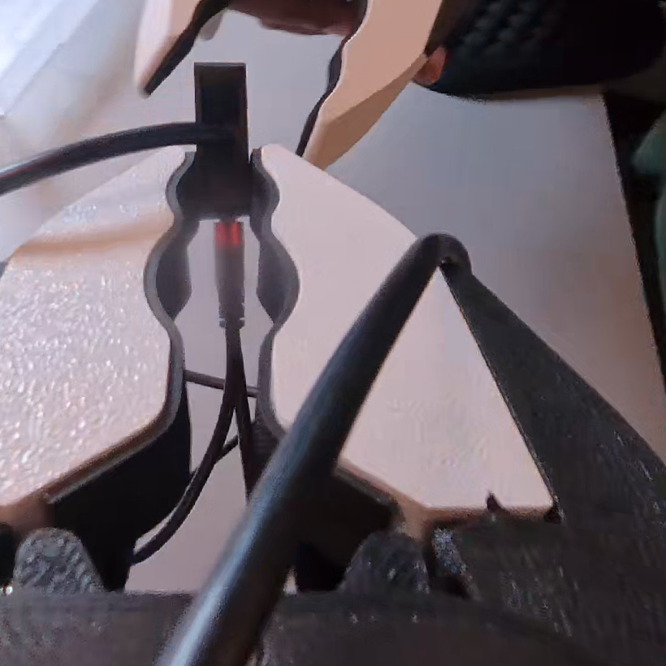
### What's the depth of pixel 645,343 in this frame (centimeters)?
about 39.4 centimeters

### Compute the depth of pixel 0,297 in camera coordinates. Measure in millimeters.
about 83 millimeters

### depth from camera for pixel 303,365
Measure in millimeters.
about 82 millimeters

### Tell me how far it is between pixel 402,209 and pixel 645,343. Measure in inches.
about 5.7 inches

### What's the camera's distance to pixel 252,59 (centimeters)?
about 41.2 centimeters

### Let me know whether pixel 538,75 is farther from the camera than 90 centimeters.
no

